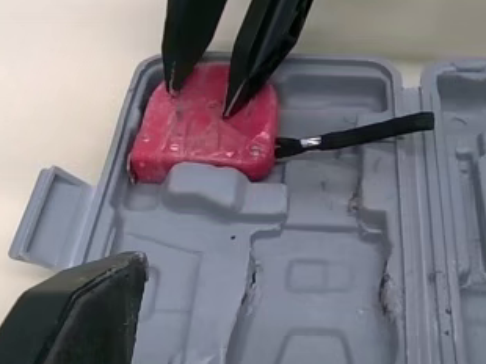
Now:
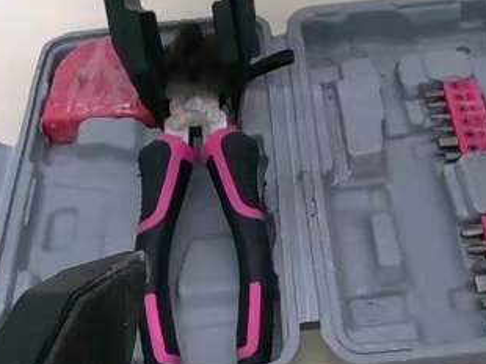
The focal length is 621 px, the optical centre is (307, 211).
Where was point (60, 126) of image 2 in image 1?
[149, 165]
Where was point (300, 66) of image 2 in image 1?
[437, 133]
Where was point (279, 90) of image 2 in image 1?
[410, 159]
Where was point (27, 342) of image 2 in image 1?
on the gripper
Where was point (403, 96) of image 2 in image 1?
out of view
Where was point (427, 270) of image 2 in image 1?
out of view
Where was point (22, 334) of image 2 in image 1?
on the gripper
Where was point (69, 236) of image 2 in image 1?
[147, 304]
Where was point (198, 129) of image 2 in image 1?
moved
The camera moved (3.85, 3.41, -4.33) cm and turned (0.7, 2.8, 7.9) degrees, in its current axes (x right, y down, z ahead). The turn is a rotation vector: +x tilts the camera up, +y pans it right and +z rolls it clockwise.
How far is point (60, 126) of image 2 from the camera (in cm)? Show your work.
Match in image 1: (149, 165)
Lens distortion: small
With the camera's turn undone = (149, 165) rotated by (-0.7, -2.8, -7.9) degrees = (112, 197)
Disparity in y = 197 - 126 = 71 px
Pixels from centre = 197 - 211 = -14 px
Depth = (focal length * move down - pixels from centre * move ahead) / disparity = (621 * 3.41 - (-14) * (-4.33)) / 71 = (2117.61 - 60.62) / 71 = 2056.99 / 71 = 29.0 cm
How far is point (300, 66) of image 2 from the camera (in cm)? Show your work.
Match in image 1: (437, 133)
Lens distortion: small
With the camera's turn undone = (437, 133) rotated by (-0.7, -2.8, -7.9) degrees = (394, 126)
Disparity in x = 394 - 300 = 94 px
Pixels from centre = 394 - 307 = 87 px
Depth = (focal length * move right - pixels from centre * move ahead) / disparity = (621 * 3.85 - 87 * (-4.33)) / 94 = (2390.85 - (-376.71)) / 94 = 2767.56 / 94 = 29.4 cm
